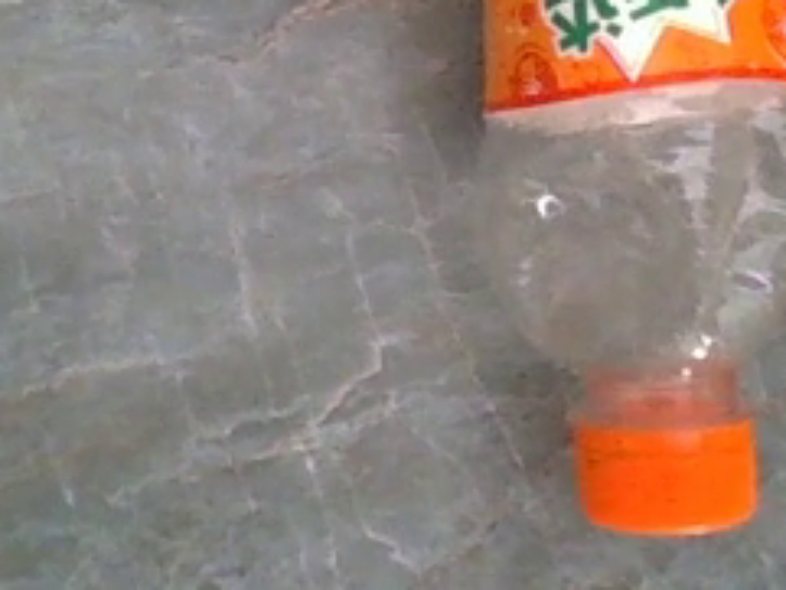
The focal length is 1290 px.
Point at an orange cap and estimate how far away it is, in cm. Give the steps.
Position in the image: (647, 480)
Endpoints: (579, 478), (755, 475)
Span in pixels = √((755 - 579)² + (478 - 475)²) = 176 px
Real span ≈ 2.9 cm
Depth = focal length × real span / span in pixels = 1290 × 2.9 / 176 = 21.3 cm
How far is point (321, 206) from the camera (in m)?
0.239
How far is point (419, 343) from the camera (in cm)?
24.0
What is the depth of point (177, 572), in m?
0.222
